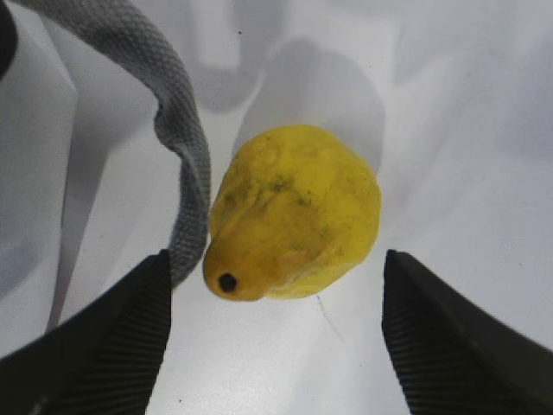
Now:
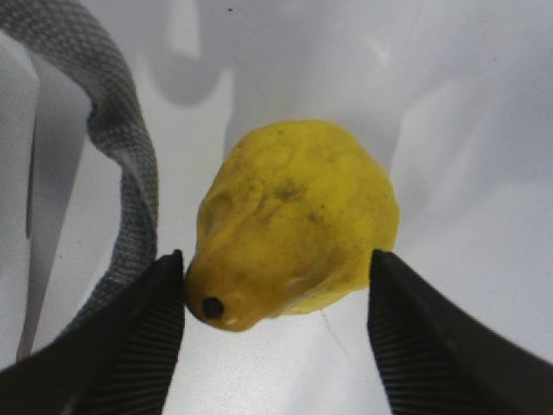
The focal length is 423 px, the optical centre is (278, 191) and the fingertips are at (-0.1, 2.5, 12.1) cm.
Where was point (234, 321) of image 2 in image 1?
[246, 290]
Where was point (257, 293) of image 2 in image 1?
[261, 265]
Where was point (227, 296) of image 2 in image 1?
[238, 270]
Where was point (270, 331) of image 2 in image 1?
[272, 317]
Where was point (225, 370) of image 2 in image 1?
[230, 355]
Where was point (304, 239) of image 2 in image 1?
[297, 219]
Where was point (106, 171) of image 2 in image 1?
[129, 173]
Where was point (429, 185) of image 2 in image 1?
[411, 180]
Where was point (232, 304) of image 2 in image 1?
[242, 276]
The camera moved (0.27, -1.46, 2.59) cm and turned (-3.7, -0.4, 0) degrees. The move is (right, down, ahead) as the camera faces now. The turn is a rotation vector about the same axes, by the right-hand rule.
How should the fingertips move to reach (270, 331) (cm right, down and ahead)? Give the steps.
In image 1: (272, 317)
Lens distortion: small
Corrected for the turn = (272, 317) rotated by (3.7, 0.4, 0) degrees = (275, 288)
Disparity in y = 288 − 331 = -43 px
Pixels from centre = 288 − 191 = 97 px
Depth = (focal length × move down − pixels from centre × move ahead) ÷ disparity = (423 × (-1.46) − 97 × 2.59) ÷ (-43) = (-617.58 − 251.23) ÷ (-43) = -868.81 ÷ (-43) = 20.2 cm
Right of the camera = (x − centre x) × depth ÷ focal length = (270 − 278) × 20.2 ÷ 423 = -0.4 cm
Down from the camera = (y − centre y) × depth ÷ focal length = (331 − 191) × 20.2 ÷ 423 = 6.7 cm
Offset = (right, down, depth) − fingertips = (-0.4, 6.7, 20.2) − (-0.1, 2.5, 12.1) = (-0.3, 4.2, 8.1) cm
Between the fingers? no
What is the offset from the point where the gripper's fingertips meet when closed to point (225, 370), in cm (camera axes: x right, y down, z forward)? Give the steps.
In image 1: (230, 355)
Lens distortion: small
Corrected for the turn = (230, 355) rotated by (3.7, 0.4, 0) degrees = (234, 324)
Disparity in y = 324 − 370 = -46 px
Pixels from centre = 324 − 191 = 133 px
Depth = (focal length × move down − pixels from centre × move ahead) ÷ disparity = (423 × (-1.46) − 133 × 2.59) ÷ (-46) = (-617.58 − 344.47) ÷ (-46) = -962.05 ÷ (-46) = 20.9 cm
Right of the camera = (x − centre x) × depth ÷ focal length = (225 − 278) × 20.9 ÷ 423 = -2.6 cm
Down from the camera = (y − centre y) × depth ÷ focal length = (370 − 191) × 20.9 ÷ 423 = 8.8 cm
Offset = (right, down, depth) − fingertips = (-2.6, 8.8, 20.9) − (-0.1, 2.5, 12.1) = (-2.5, 6.3, 8.8) cm
Between the fingers? no
